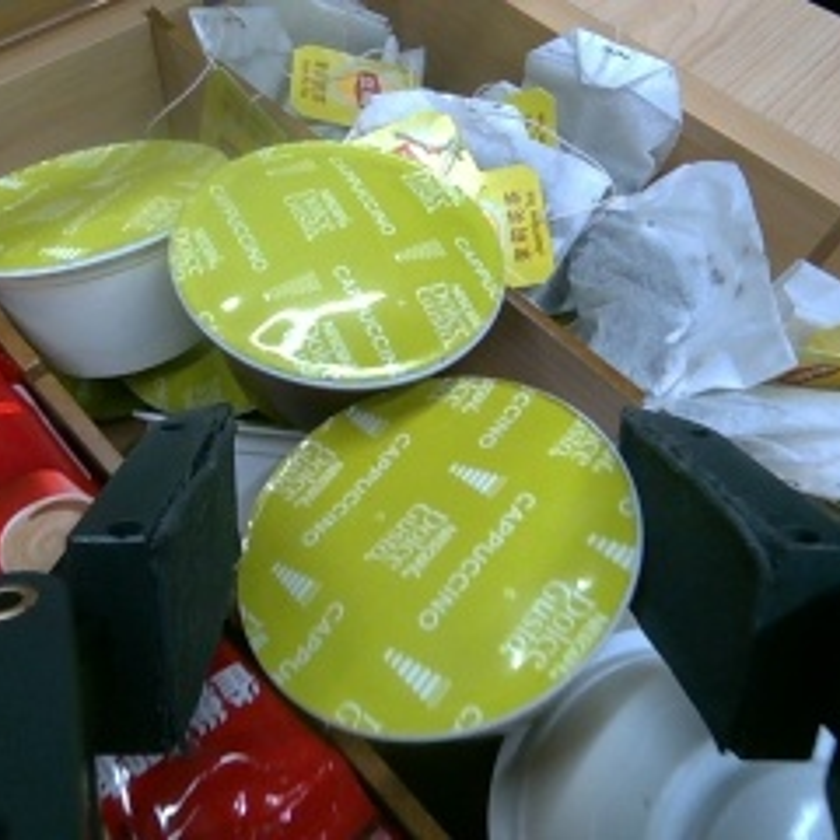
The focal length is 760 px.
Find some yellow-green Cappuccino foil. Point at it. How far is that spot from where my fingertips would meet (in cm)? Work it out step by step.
Where the fingertips would meet: pixel (415, 471), depth ≈ 11.4 cm
Yellow-green Cappuccino foil: pixel (439, 572), depth ≈ 8.1 cm
Forward = object depth − fingertip depth = 8.1 − 11.4 = -3.3 cm
Right of the fingertips ≈ 0.0 cm
Down from the fingertips ≈ 0.9 cm
Straight-line distance = √(forward² + right² + down²) = √((-3.3)² + 0.0² + 0.9²) = 3.4 cm
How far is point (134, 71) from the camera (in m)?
0.174
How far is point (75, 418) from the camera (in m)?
0.116
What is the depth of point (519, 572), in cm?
7.9
